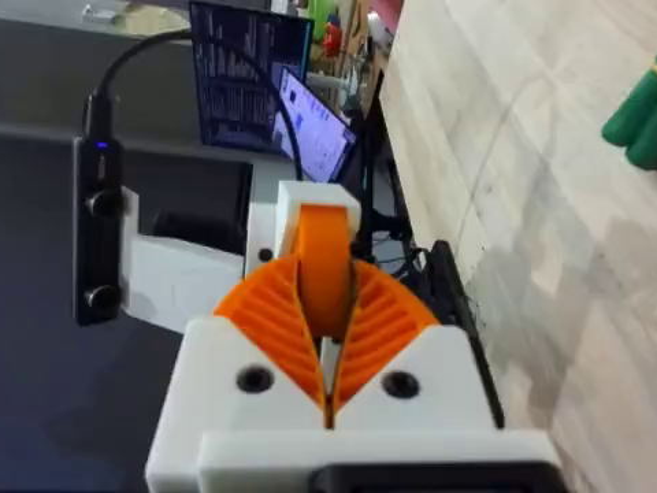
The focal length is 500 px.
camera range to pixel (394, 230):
34 in
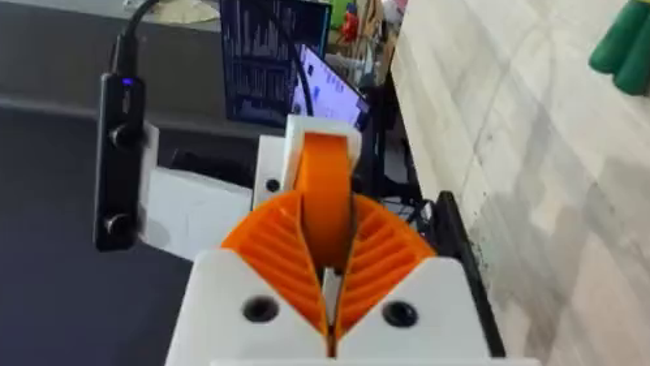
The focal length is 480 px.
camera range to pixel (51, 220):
72 in
